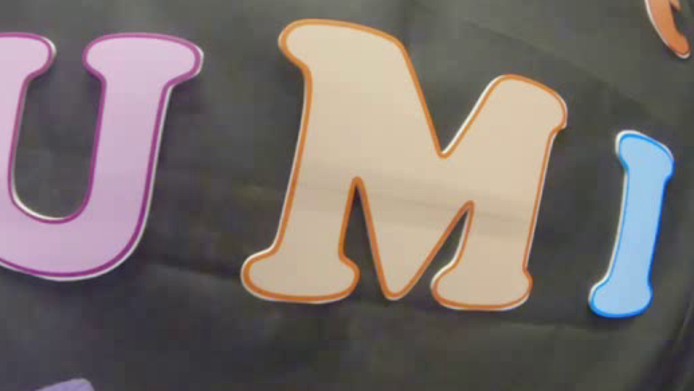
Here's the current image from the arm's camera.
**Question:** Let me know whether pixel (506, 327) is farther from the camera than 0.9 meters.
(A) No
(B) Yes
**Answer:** (A) No

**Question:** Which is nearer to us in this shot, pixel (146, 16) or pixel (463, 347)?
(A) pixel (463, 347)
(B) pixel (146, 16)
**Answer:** (B) pixel (146, 16)

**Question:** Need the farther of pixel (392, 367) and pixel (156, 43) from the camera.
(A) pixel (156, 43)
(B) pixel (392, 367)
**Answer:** (B) pixel (392, 367)

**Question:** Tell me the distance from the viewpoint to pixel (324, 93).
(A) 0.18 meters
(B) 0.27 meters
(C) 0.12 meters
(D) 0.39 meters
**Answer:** (D) 0.39 meters

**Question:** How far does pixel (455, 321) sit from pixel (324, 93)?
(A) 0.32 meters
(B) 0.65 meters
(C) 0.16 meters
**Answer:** (A) 0.32 meters

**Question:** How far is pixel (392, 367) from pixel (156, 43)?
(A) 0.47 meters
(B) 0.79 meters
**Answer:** (A) 0.47 meters

